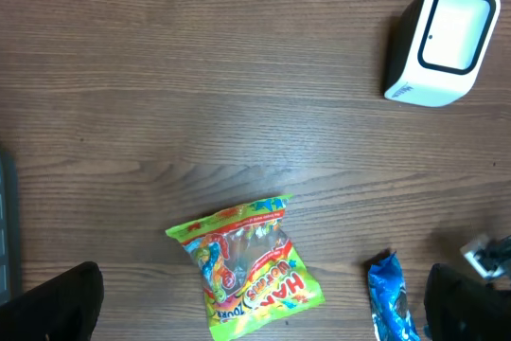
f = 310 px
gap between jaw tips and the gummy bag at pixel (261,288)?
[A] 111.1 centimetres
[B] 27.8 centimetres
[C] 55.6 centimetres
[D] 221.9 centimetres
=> [B]
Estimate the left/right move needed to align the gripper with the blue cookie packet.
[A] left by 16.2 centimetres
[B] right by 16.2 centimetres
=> [B]
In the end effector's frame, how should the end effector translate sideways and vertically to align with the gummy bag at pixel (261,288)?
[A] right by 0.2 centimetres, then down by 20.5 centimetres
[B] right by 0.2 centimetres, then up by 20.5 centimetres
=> [A]
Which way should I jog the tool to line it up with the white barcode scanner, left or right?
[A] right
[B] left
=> [A]
